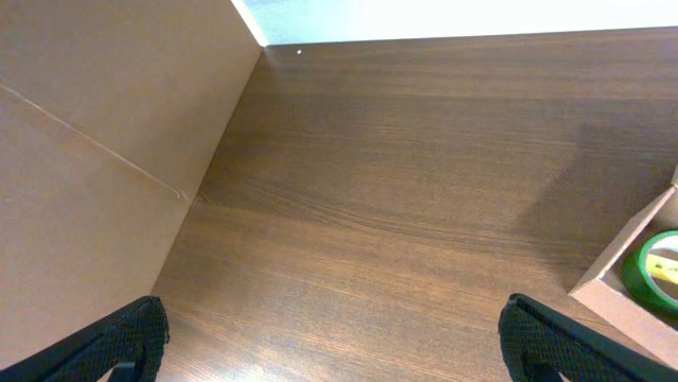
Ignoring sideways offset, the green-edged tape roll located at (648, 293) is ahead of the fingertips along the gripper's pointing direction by 22 centimetres.
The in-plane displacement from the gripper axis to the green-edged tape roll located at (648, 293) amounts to 34 centimetres right and 19 centimetres down.
